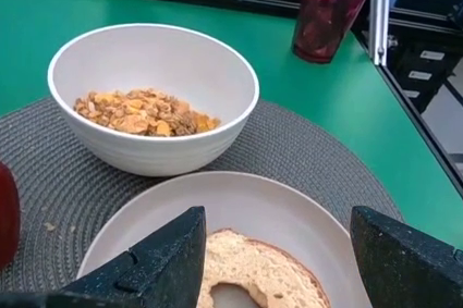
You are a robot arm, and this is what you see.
Prompt: How far do the fingertips need to slide left or right to match up with the bread seen at (x=250, y=295) in millimeters?
Response: Left 9 millimeters

Prompt: Determine the axial distance between the fingertips and the bread seen at (x=250, y=295). [millimeters]
Response: About 80 millimeters

